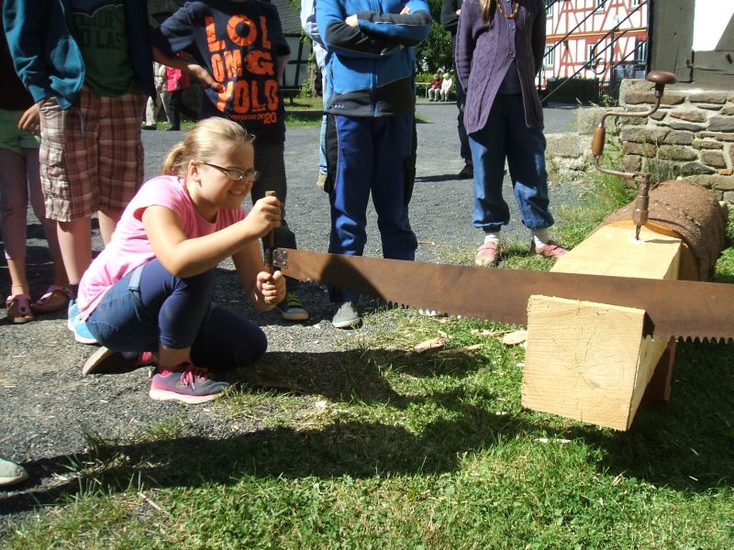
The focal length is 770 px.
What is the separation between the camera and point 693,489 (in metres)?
2.52

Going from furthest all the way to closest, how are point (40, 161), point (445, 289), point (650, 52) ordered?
point (650, 52) > point (40, 161) > point (445, 289)

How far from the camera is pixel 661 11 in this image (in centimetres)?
672

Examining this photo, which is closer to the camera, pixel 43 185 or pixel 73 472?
pixel 73 472

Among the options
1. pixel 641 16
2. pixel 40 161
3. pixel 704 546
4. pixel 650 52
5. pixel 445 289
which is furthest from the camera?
pixel 641 16

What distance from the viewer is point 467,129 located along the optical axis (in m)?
4.86

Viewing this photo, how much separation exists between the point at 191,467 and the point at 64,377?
1.04 metres

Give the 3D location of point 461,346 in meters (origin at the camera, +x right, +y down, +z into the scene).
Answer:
(0.46, 0.34, 3.69)

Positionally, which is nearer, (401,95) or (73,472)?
(73,472)

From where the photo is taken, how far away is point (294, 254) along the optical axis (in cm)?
280

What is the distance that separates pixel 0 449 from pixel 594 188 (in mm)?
6100

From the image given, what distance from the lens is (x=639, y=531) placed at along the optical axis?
7.55ft

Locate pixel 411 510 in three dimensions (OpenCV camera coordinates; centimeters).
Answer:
(14, 73, 238)

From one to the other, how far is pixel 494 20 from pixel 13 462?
3.69 meters

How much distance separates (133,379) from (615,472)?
1971 millimetres

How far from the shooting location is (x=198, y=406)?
9.96 feet

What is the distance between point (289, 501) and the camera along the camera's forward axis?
2414 millimetres

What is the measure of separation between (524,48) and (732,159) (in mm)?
2622

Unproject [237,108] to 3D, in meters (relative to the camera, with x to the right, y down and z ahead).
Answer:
(-0.66, -0.84, 3.89)

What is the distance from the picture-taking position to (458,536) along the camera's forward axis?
227 centimetres

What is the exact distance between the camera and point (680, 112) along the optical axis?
659 centimetres

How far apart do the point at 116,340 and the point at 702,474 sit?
2192mm
